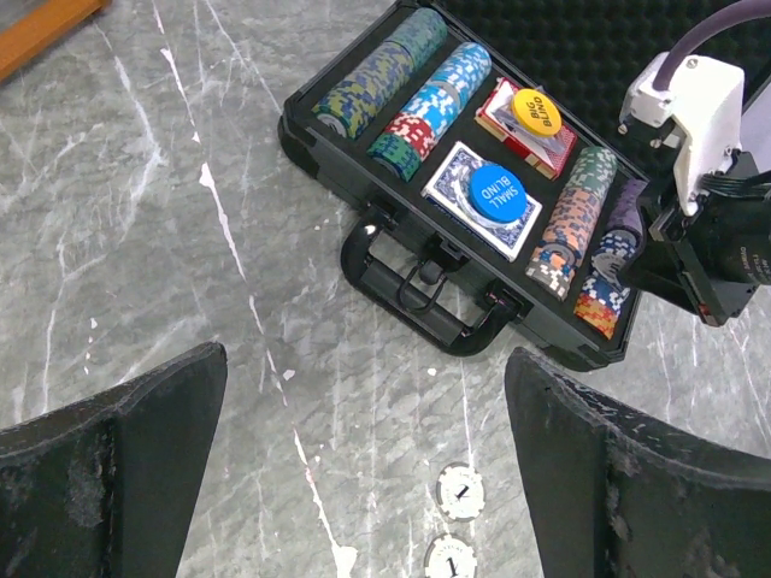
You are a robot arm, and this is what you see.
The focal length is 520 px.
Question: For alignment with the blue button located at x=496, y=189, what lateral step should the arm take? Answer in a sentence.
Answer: With respect to the gripper tips, the lateral displacement of the blue button located at x=496, y=189 is 0.091 metres to the right.

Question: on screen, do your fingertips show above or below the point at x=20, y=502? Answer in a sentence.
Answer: In the image, the fingertips are above the point at x=20, y=502.

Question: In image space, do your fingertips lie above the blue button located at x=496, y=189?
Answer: No.

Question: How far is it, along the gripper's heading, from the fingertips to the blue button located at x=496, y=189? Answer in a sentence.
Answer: The along-axis distance from the fingertips to the blue button located at x=496, y=189 works out to 0.235 metres.

